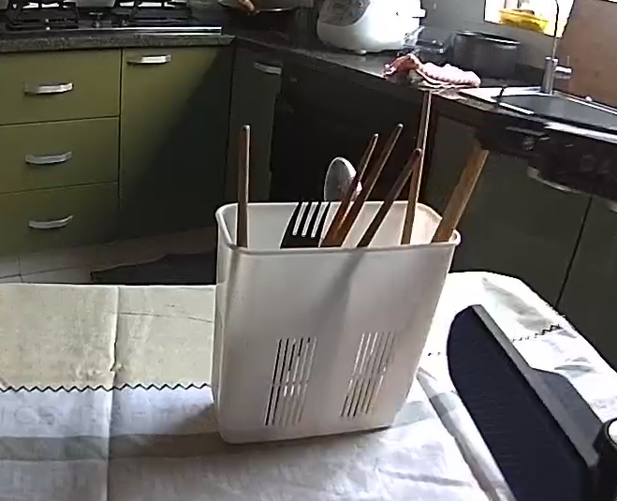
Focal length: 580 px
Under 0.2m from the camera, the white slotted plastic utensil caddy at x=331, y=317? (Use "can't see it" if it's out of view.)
no
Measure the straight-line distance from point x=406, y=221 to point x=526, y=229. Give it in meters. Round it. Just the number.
0.79
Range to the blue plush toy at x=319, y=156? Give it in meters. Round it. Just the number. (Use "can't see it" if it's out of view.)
can't see it
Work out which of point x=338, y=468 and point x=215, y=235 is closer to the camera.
point x=338, y=468
